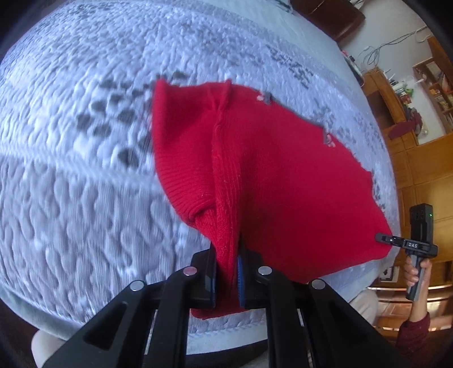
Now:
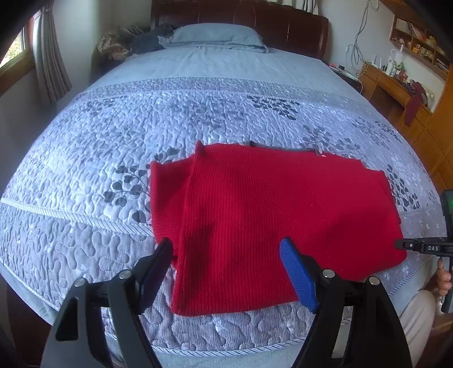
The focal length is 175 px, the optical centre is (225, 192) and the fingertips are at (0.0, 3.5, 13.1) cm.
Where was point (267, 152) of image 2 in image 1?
[286, 113]
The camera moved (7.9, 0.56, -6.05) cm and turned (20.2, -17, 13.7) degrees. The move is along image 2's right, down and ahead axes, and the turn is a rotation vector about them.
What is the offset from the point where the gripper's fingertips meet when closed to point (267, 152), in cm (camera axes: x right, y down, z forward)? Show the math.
In image 1: (286, 113)
Lens distortion: significant, but it mostly cancels in the depth
Corrected for the turn = (286, 113) rotated by (-20.2, 17, -13.7) degrees = (327, 155)
Shift in x = 327 - 267 = 60 px
Pixels from centre = 327 - 225 = 102 px
Depth = (focal length · move right - pixels from centre · move ahead) / shift = (175 · 7.9 - 102 · (-6.05)) / 60 = (1382.5 - (-617.1)) / 60 = 1999.6 / 60 = 33.3 cm
Right of the camera ≈ 8.3 cm
Down from the camera ≈ -8.0 cm
Offset = (right, down, depth) - fingertips = (8.3, -8.0, 33.3) - (0.0, 3.5, 13.1) = (8.3, -11.5, 20.2) cm
Would closing now pinch that exact spot? no
